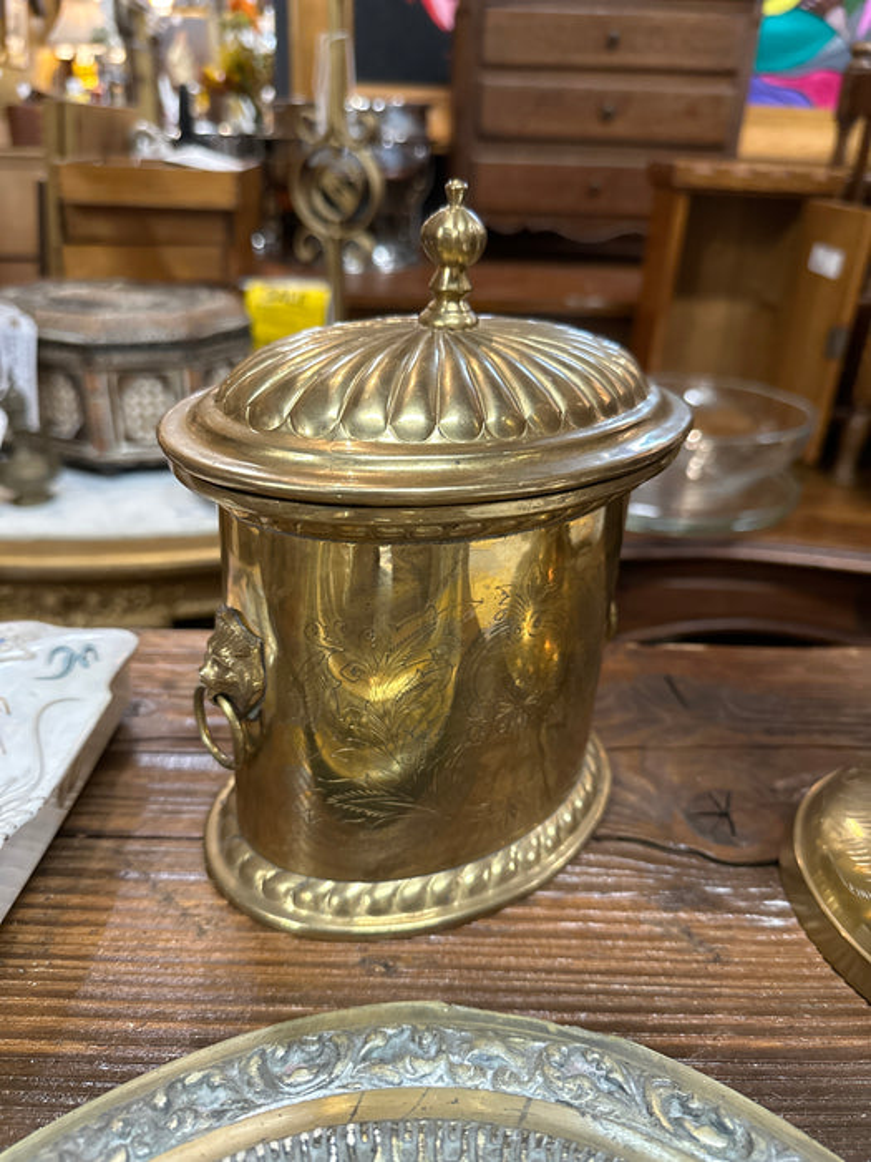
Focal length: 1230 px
The depth of the handle ring is 0.380 metres.
Of the domed brass lid and the yellow price tag, the more distant from the viewpoint is the yellow price tag.
As the crow flies, the handle ring at (x=233, y=724) to the glass bowl at (x=727, y=460) is 0.607 metres.
